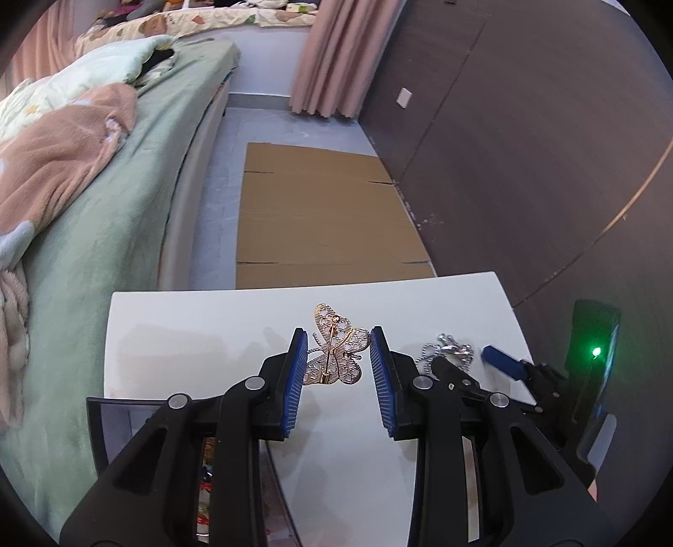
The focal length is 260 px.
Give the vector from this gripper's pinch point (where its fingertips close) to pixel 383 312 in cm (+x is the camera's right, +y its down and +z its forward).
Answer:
(4.4, 0.4, 10.7)

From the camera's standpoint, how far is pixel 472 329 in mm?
254

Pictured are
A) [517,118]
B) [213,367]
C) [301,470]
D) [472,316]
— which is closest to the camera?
[301,470]

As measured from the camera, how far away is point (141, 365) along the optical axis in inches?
5.75

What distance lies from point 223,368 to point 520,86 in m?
0.939

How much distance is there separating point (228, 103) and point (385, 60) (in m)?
0.969

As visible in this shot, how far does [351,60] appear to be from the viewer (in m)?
1.066

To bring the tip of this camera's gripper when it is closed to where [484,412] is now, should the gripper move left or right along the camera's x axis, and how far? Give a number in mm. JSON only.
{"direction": "right", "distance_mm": 46}

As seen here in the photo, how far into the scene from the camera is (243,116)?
123.1cm

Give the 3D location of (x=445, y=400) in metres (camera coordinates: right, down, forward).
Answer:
(0.034, 0.040, 0.068)

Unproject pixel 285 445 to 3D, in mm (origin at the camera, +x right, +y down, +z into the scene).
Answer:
(-36, 125, 151)

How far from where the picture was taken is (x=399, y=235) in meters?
0.993

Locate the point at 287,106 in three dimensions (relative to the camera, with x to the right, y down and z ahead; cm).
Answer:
(-30.1, -101.3, 135.3)

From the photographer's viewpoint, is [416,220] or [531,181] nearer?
[531,181]

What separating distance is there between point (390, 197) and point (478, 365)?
991mm

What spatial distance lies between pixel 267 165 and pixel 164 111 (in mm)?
689

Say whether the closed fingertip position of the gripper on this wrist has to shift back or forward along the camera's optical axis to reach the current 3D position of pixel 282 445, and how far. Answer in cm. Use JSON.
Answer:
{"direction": "forward", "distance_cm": 2.0}

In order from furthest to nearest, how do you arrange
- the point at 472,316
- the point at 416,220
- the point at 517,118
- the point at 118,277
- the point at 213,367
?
the point at 416,220, the point at 517,118, the point at 472,316, the point at 118,277, the point at 213,367

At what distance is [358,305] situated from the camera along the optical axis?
0.766 feet

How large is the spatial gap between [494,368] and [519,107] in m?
0.744

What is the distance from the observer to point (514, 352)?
251mm

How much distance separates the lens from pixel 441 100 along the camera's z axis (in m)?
0.807

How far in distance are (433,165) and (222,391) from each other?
1014 millimetres

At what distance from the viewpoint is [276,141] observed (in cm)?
115.1

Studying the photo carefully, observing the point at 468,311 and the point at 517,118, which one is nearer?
the point at 468,311

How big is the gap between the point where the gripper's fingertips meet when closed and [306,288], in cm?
10.2

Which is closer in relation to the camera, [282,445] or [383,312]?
[282,445]
